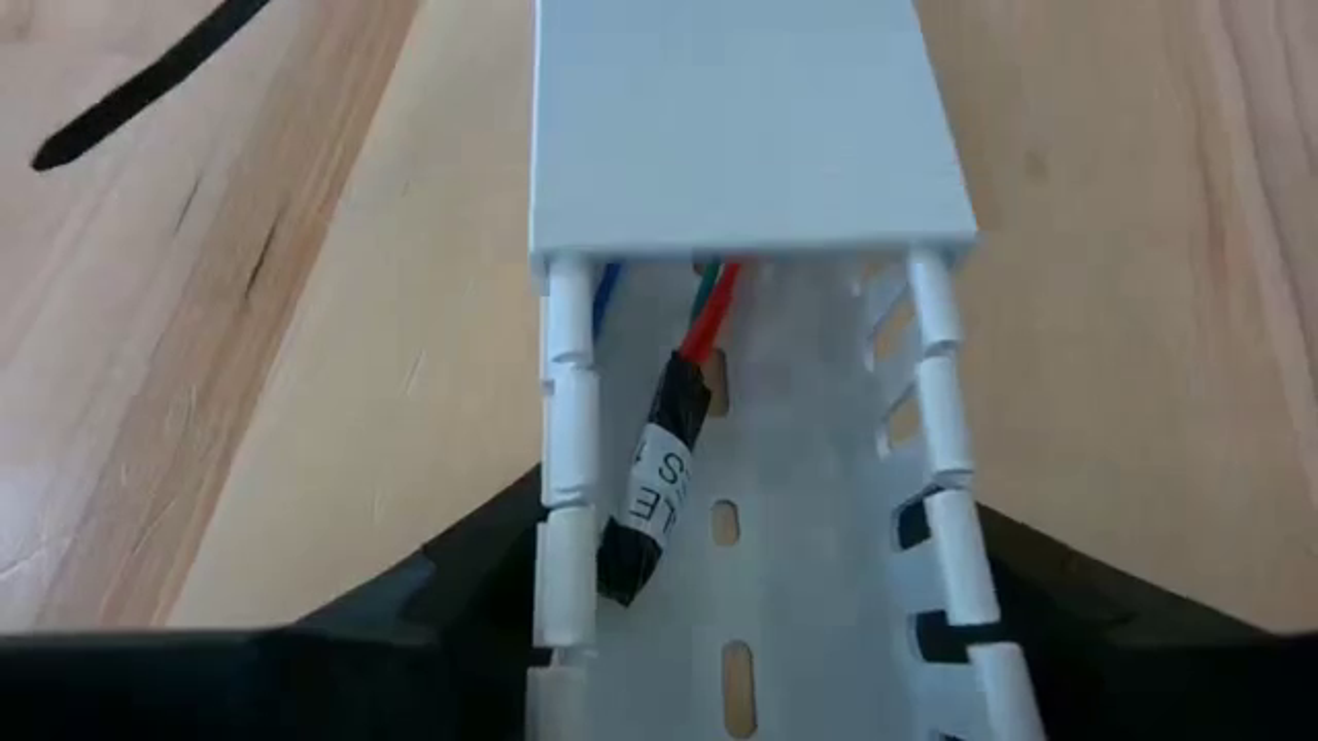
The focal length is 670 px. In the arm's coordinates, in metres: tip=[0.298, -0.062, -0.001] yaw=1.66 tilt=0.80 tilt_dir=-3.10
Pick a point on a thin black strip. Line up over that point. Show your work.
Thin black strip: pixel (71, 143)
Where the gripper would land: (725, 494)
Gap right in the image ~ -0.151 m
Gap up in the image ~ 0.088 m
Image right, in the arm's axes = (cos(yaw), sin(yaw)) = (cos(1.66), sin(1.66)) = (-0.089, 0.996)
Image up, in the arm's axes = (-sin(yaw), cos(yaw)) = (-0.996, -0.089)
Move = gap right * image right + gap up * image up = -0.151 * (-0.089, 0.996) + 0.088 * (-0.996, -0.089) = (-0.074, -0.158) m
Goal = tip + move = (0.298, -0.062) + (-0.074, -0.158) = (0.224, -0.220) m
Length of the move = sqrt((-0.074)**2 + (-0.158)**2) = 0.174 m
Already lined up (within 0.02 m)? 0.174 >= 0.02, so no
